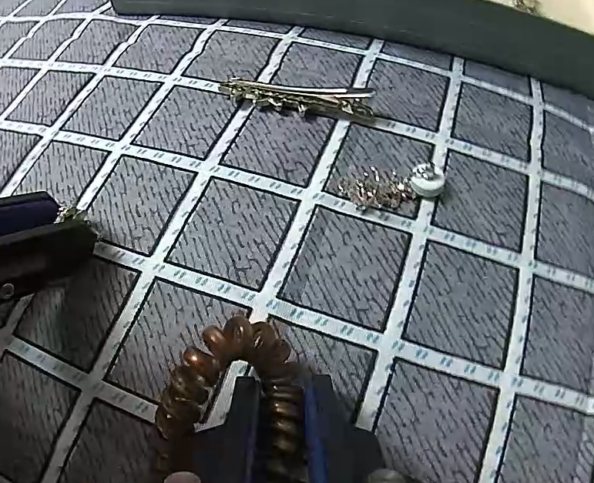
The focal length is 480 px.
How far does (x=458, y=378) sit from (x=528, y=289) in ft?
0.134

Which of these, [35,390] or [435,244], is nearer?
[35,390]

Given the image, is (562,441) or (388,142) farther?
(388,142)

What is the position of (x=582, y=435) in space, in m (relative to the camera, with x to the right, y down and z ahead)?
(0.089, 0.058, 0.118)

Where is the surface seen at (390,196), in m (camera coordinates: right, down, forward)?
(0.032, -0.016, 0.161)

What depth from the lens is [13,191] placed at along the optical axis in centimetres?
16.8

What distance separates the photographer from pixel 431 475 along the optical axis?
11.4 cm

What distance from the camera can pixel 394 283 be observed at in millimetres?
146

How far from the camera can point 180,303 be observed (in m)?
0.142

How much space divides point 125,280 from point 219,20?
0.148m

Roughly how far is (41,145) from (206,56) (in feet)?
0.279

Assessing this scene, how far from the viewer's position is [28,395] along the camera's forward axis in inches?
4.93

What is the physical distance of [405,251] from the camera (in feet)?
0.496

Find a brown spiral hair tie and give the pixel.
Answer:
[213, 363]

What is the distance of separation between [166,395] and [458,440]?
83 millimetres

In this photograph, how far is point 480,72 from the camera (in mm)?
200

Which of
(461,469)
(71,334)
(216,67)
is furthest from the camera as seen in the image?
(216,67)

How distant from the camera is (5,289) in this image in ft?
0.362
